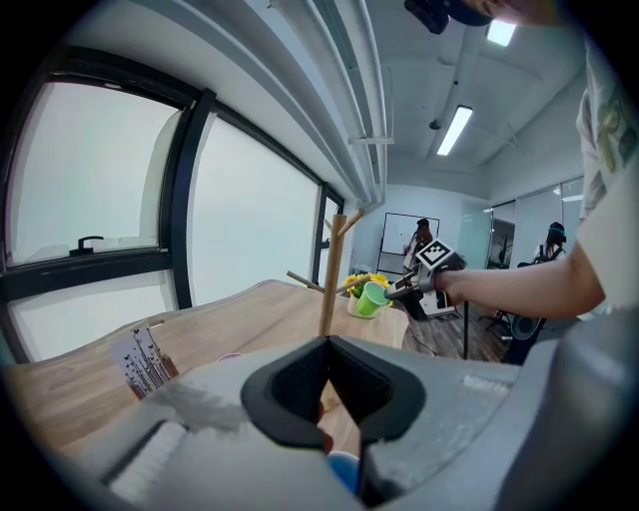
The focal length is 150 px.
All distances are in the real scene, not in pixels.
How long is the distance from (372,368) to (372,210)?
3.639m

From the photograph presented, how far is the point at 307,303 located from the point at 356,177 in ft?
7.013

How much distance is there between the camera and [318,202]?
1988 mm

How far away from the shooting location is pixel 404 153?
9.224ft

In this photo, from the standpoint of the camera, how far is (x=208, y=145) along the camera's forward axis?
62.1 cm

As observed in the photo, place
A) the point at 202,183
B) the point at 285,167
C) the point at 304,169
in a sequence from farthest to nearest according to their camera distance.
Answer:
the point at 304,169
the point at 285,167
the point at 202,183

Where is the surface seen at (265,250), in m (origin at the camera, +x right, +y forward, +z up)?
(-0.528, 1.280, 0.086)

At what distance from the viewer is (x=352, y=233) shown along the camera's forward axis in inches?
114.11

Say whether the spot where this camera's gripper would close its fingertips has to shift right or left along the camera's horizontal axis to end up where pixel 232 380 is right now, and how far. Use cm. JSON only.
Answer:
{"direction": "left", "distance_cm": 5.0}

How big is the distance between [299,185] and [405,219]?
8.277 feet

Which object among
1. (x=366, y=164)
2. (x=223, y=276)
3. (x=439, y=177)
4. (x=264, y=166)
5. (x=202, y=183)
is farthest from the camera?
(x=439, y=177)

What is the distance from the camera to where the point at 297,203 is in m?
1.588

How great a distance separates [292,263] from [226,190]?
1.052 m

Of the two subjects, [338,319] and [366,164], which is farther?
[366,164]

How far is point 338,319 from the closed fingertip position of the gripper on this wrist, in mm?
478

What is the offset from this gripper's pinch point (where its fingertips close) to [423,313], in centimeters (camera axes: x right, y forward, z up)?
(21.6, 18.6, -7.0)

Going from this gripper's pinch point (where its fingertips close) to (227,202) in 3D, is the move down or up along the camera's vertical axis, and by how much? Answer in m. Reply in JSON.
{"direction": "up", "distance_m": 0.434}

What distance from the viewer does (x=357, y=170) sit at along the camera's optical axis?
6.118 ft

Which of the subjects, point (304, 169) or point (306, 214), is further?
point (306, 214)

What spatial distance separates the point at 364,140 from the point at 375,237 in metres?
2.432

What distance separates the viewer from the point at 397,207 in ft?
10.263

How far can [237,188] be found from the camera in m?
0.898

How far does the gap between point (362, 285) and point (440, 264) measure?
0.350 m

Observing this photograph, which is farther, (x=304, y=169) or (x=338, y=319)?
(x=304, y=169)

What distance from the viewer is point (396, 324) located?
0.546 metres

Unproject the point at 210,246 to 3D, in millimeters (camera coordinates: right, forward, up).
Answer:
(-716, 809, 86)

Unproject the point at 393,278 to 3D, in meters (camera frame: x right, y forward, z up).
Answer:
(1.611, 3.325, -0.449)
